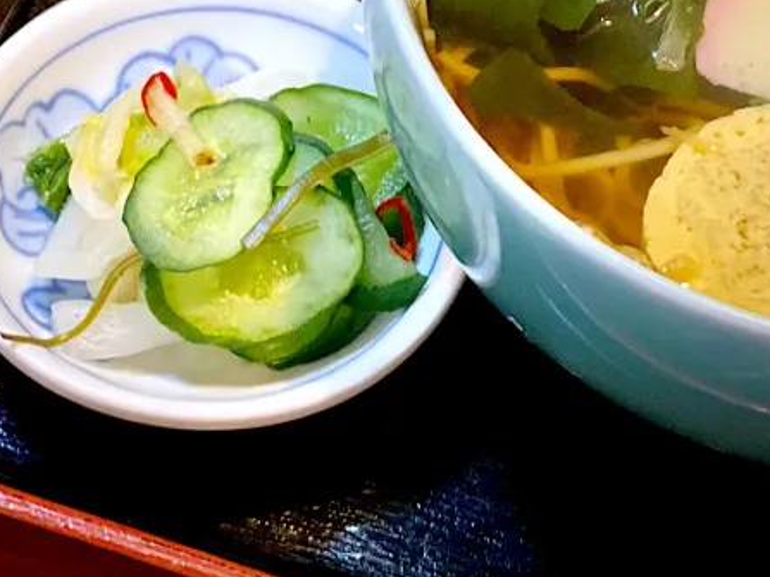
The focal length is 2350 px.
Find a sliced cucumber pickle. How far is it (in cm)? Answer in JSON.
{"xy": [267, 285], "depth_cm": 39.4}
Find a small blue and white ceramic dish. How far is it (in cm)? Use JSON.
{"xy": [81, 86], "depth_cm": 44.4}
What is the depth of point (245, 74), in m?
0.447
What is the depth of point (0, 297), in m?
0.409
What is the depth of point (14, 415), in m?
0.404
